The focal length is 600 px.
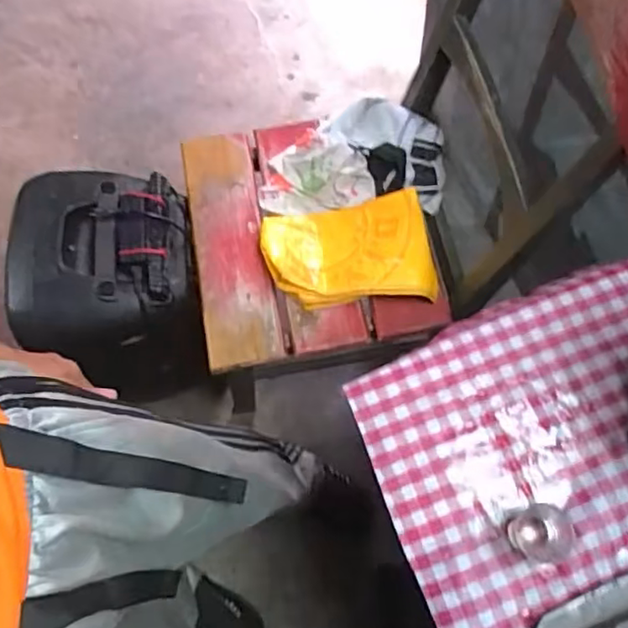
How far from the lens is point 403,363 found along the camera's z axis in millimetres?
611

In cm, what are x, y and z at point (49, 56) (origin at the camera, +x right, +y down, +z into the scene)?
(-68.7, -67.3, 158.2)

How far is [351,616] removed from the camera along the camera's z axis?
116.8 cm

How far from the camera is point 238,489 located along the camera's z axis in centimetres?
63.0

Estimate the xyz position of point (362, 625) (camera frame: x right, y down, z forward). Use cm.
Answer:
(9.3, 59.0, 116.2)

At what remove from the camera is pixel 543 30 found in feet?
2.957

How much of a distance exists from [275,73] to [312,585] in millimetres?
1201

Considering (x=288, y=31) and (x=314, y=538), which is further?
(x=288, y=31)

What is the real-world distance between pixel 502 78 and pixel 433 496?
0.753 m

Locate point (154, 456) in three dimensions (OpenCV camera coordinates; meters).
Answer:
(-0.132, 0.119, 0.512)

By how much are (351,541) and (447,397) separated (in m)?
0.676

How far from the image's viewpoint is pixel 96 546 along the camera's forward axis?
45.9 cm

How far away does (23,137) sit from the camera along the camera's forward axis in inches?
60.59

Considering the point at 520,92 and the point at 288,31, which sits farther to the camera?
the point at 288,31

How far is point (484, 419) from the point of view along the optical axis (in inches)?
23.12

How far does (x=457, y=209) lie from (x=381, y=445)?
33.82 inches

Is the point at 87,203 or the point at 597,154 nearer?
the point at 597,154

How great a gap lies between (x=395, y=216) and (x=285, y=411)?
1.780ft

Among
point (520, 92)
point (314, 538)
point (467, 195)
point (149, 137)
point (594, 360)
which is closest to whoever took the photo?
point (594, 360)

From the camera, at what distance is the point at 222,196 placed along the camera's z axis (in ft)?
3.218

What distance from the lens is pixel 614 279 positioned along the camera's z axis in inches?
24.46

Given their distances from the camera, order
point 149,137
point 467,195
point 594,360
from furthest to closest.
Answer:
1. point 149,137
2. point 467,195
3. point 594,360

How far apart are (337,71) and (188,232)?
2.428ft
